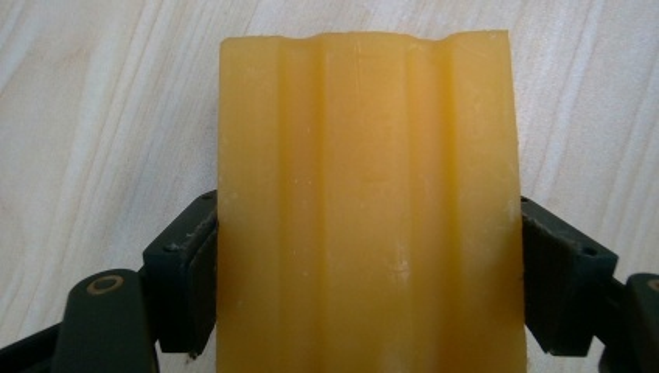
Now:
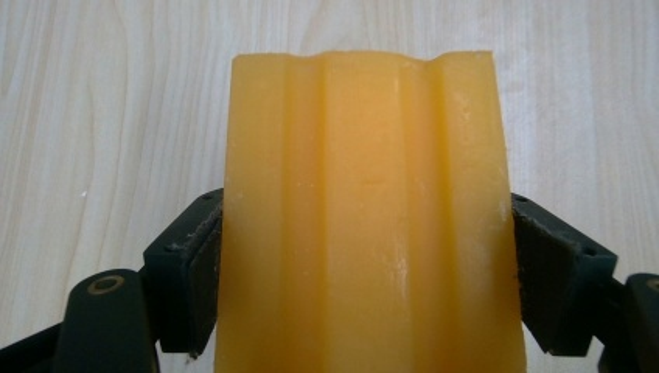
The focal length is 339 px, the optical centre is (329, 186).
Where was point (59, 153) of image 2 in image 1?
out of view
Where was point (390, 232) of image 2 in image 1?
moved
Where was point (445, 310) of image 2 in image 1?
moved
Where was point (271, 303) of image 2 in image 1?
moved
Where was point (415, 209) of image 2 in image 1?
moved
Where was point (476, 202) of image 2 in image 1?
moved
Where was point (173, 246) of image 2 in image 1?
on the gripper
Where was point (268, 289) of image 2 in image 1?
moved
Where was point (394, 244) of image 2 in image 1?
moved
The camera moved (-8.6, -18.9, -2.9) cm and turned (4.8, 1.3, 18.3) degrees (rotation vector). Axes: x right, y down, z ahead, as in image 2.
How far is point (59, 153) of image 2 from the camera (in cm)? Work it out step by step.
Match in image 1: out of view, so can't triangulate
Depth by eye: about 18.1 cm
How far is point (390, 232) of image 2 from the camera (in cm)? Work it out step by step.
Match in image 1: it moved, so can't triangulate
Depth by eye: about 7.1 cm
